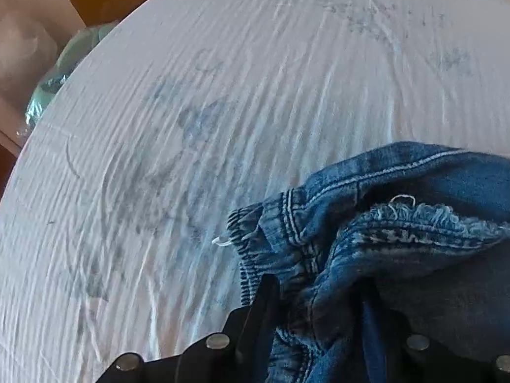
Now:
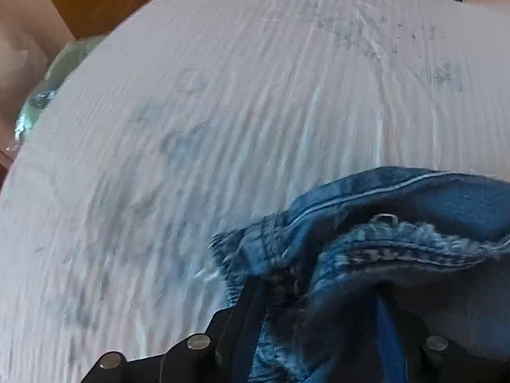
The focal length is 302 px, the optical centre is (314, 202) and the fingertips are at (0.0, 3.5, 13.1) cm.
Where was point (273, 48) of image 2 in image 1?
[288, 31]
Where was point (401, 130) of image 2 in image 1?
[411, 110]
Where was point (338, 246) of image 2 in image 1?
[356, 224]
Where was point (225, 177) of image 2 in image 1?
[241, 149]
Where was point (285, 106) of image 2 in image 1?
[300, 85]
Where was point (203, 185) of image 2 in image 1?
[220, 156]
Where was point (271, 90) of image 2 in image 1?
[286, 69]
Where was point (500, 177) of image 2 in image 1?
out of view
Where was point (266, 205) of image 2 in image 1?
[281, 174]
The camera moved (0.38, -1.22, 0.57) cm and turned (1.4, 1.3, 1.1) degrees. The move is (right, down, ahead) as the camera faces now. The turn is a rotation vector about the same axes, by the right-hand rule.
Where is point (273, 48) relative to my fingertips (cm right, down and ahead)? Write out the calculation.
Same point in image 1: (288, 31)
Lens distortion: too large to triangulate
Depth by eye ≈ 22.0 cm
Right of the camera ≈ -3.3 cm
Down from the camera ≈ -12.5 cm
From the fingertips = (right, down, depth) - fingertips = (-3.3, -12.5, 22.0) - (0.0, 3.5, 13.1) = (-3.3, -16.0, 8.9) cm
Between the fingers? no
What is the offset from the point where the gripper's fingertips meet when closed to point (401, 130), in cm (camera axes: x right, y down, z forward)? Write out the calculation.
Same point in image 1: (411, 110)
Lens distortion: too large to triangulate
Depth by eye ≈ 18.4 cm
Right of the camera ≈ 5.6 cm
Down from the camera ≈ -4.7 cm
From the fingertips = (right, down, depth) - fingertips = (5.6, -4.7, 18.4) - (0.0, 3.5, 13.1) = (5.6, -8.2, 5.3) cm
Between the fingers? no
